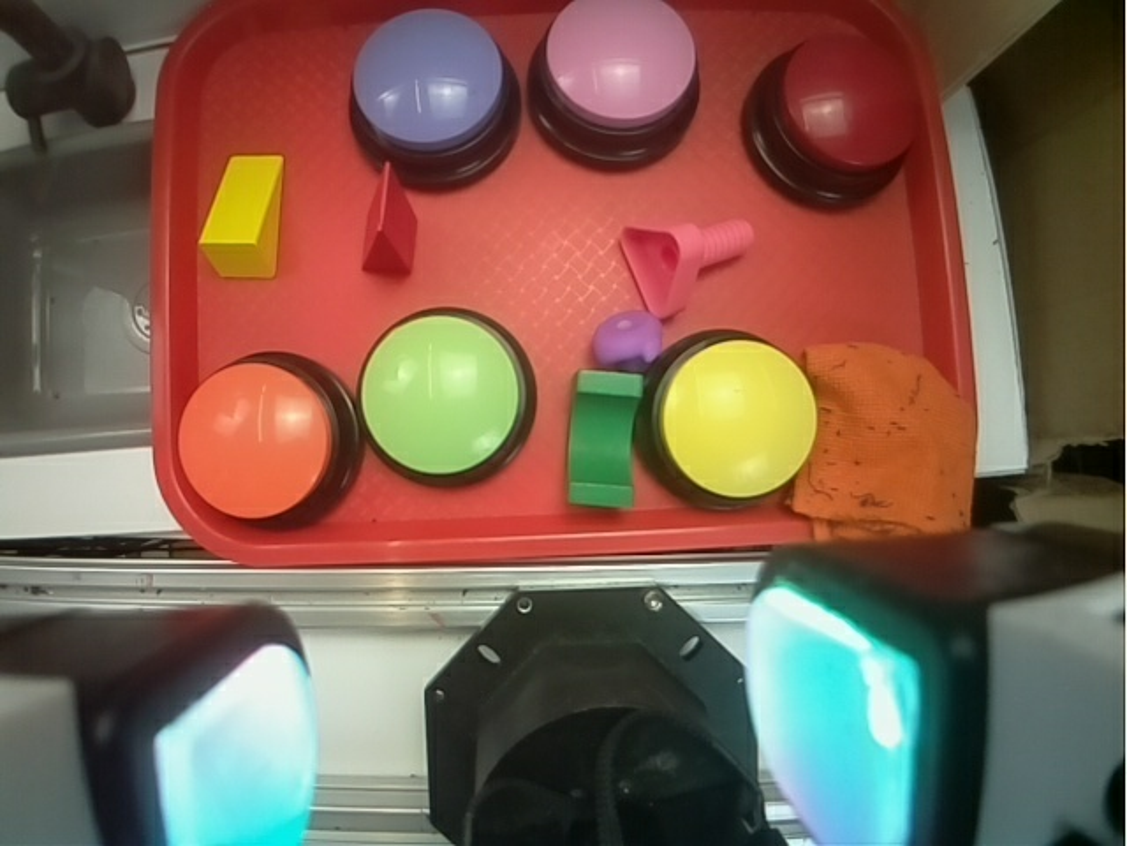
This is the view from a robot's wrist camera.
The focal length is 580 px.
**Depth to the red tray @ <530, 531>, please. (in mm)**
285

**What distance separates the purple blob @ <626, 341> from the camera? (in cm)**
26.9

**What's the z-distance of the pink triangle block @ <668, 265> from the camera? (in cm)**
27.2

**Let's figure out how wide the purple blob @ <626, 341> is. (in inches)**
1.3

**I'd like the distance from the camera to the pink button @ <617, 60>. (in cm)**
26.4

